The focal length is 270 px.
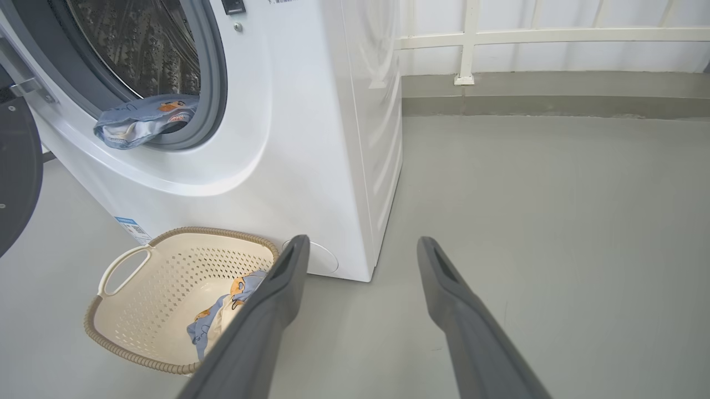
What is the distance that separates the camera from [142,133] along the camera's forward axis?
38.3 cm

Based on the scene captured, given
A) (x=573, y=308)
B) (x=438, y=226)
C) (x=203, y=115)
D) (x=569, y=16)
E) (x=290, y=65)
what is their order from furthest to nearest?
(x=569, y=16) > (x=438, y=226) > (x=573, y=308) > (x=203, y=115) > (x=290, y=65)

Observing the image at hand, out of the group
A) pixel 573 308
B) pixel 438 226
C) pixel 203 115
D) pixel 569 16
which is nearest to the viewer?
pixel 203 115

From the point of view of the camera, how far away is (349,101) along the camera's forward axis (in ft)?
0.955

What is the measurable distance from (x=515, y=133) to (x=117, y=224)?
1181 millimetres

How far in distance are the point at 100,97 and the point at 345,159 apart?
406 millimetres

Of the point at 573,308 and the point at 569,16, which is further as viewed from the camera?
the point at 569,16

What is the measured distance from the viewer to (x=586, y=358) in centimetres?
35.5

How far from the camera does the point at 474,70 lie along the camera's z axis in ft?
3.103

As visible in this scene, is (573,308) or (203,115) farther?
(573,308)

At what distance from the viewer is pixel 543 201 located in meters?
0.577

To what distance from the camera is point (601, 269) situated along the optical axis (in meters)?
0.444

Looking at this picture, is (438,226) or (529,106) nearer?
(438,226)

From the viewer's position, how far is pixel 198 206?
45.6 cm

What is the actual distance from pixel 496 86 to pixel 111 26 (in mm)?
979

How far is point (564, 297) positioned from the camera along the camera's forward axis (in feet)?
1.385

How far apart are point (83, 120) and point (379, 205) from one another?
503mm

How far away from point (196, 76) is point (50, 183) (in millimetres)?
1067

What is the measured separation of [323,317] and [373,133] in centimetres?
31.9

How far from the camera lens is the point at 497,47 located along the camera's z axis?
34.67 inches

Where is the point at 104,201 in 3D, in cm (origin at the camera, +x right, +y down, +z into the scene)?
(-50.3, 0.6, 53.2)

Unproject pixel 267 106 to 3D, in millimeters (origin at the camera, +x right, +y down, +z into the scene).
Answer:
(-93, -102, 295)

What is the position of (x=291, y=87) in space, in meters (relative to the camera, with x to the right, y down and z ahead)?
(-0.061, -0.110, 0.268)
